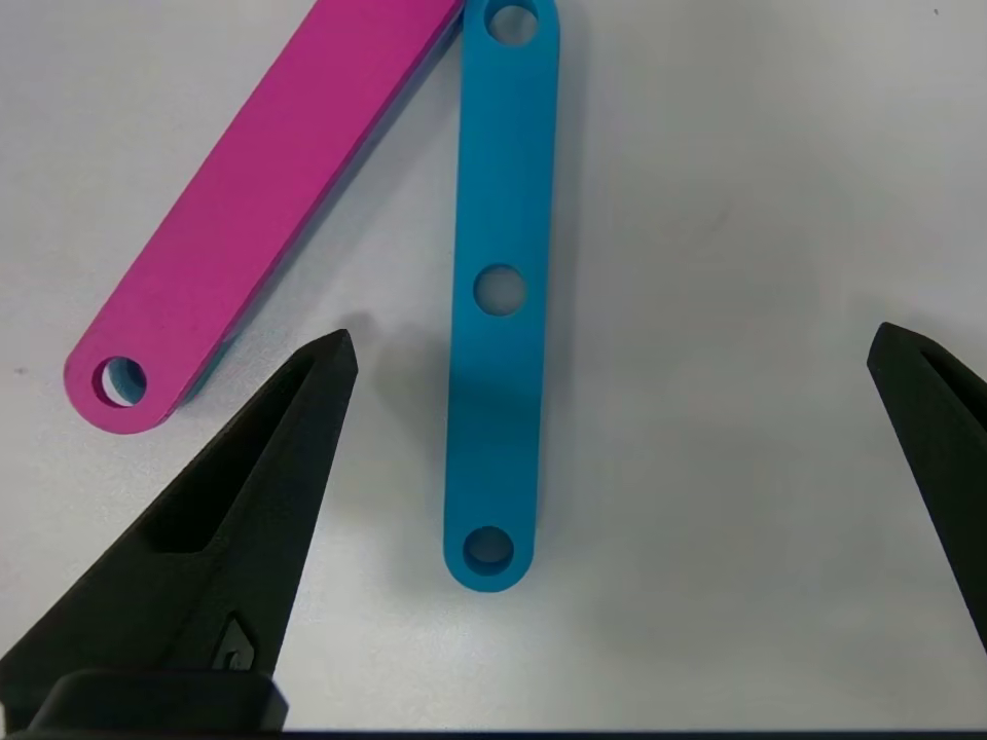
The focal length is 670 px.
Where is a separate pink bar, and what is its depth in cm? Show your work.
Position in the image: (357, 49)
Endpoints: (206, 160), (300, 228)
Span in pixels = √((300 - 206)² + (228 - 160)²) = 116 px
True span ≈ 2.0 cm
Depth = focal length × true span / span in pixels = 670 × 2.0 / 116 = 11.6 cm
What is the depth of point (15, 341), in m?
0.133
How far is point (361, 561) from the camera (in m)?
0.139
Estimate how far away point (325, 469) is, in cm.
11.1
